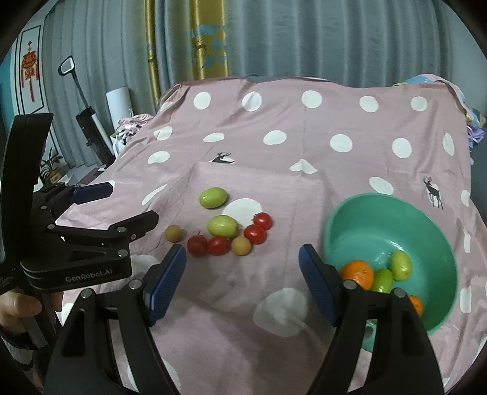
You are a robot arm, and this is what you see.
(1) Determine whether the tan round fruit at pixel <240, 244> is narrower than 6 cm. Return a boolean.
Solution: True
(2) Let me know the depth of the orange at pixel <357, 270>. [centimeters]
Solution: Approximately 17.2 cm.
